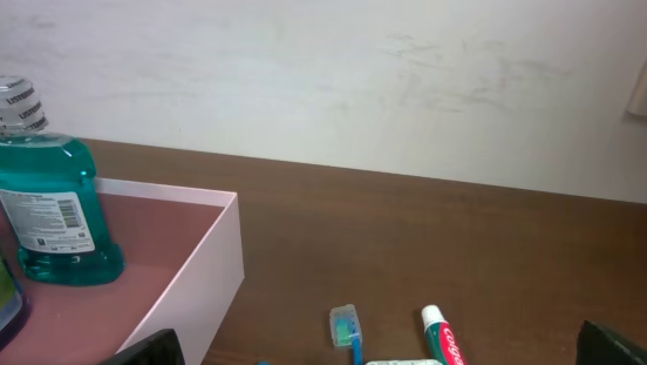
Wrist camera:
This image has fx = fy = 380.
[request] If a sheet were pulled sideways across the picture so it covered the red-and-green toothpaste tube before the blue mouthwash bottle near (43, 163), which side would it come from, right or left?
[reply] right
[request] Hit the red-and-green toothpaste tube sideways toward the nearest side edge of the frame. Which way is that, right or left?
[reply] right
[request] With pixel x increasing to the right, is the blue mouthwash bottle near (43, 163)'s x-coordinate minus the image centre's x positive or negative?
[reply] negative
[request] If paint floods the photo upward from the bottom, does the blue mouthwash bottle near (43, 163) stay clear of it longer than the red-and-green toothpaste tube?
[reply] yes
